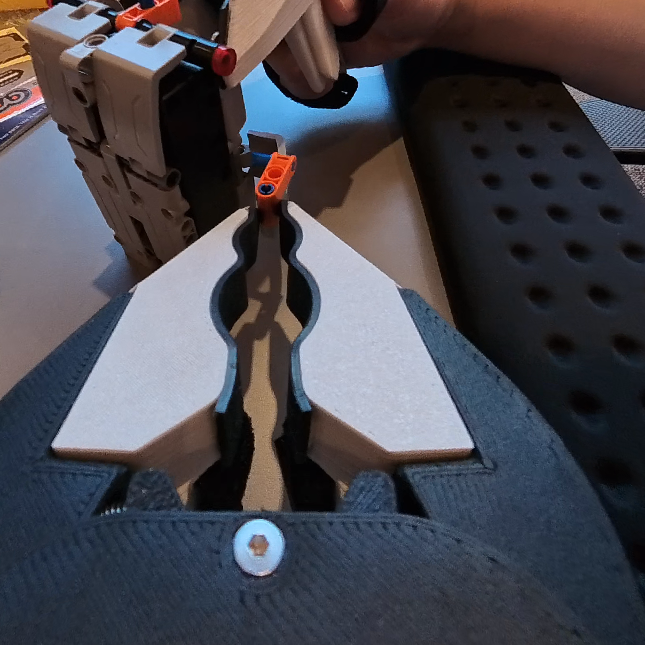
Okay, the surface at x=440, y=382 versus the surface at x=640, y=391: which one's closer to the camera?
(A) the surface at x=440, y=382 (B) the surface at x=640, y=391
A
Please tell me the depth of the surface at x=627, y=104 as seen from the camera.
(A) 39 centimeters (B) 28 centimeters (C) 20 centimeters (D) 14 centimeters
B
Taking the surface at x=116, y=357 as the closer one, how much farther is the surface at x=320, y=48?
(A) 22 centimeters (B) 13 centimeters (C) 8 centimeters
C
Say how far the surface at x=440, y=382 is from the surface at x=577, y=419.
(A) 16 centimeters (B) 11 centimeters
B
